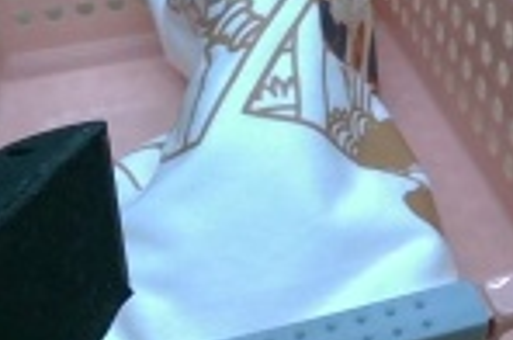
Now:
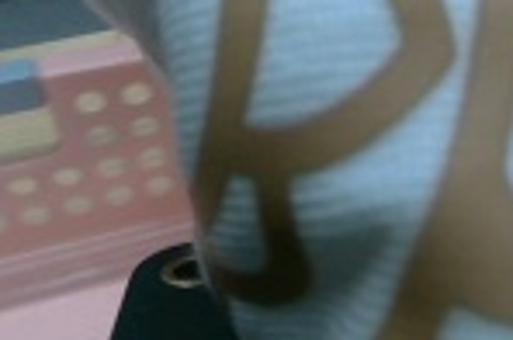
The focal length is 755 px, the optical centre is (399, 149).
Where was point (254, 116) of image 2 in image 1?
out of view
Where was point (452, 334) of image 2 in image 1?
out of view
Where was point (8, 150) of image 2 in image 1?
out of view
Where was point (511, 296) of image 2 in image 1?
out of view
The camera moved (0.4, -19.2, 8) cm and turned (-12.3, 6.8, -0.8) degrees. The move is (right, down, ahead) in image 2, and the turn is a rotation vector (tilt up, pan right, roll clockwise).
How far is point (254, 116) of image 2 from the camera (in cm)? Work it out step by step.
Same point in image 1: out of view, so can't triangulate
Depth by eye ≈ 5.5 cm
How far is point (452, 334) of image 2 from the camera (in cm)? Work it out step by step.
Same point in image 1: out of view, so can't triangulate
Depth by eye ≈ 5.2 cm
